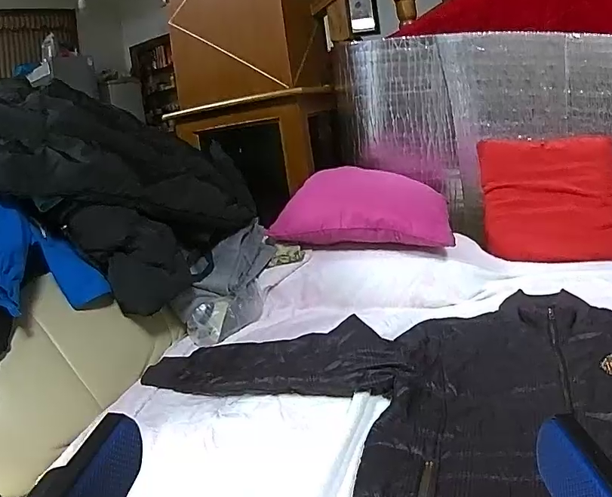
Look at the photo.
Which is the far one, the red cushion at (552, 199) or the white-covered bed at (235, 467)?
The red cushion.

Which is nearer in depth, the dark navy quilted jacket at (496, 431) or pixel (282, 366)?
The dark navy quilted jacket at (496, 431).

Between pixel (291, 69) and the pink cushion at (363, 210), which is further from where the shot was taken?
Pixel (291, 69).

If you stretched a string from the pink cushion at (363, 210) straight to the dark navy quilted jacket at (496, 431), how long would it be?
About 576 mm.

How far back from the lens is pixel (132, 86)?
About 4870 mm.

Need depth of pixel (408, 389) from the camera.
About 578 mm.

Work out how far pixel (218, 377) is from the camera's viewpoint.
About 719 mm.

